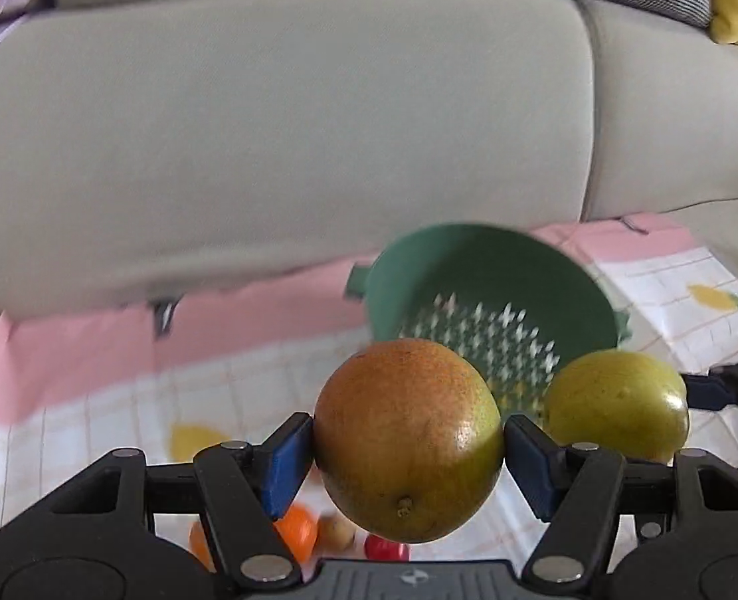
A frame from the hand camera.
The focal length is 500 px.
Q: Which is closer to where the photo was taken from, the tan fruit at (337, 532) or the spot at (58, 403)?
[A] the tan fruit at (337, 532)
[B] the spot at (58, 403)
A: [A] the tan fruit at (337, 532)
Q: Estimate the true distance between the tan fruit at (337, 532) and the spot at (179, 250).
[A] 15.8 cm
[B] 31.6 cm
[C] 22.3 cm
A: [B] 31.6 cm
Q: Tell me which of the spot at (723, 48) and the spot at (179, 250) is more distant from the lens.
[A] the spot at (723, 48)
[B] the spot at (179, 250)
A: [A] the spot at (723, 48)
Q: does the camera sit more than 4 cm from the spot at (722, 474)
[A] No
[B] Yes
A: [B] Yes
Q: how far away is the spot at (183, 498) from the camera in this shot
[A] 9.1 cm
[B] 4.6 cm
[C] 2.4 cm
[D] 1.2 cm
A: [A] 9.1 cm
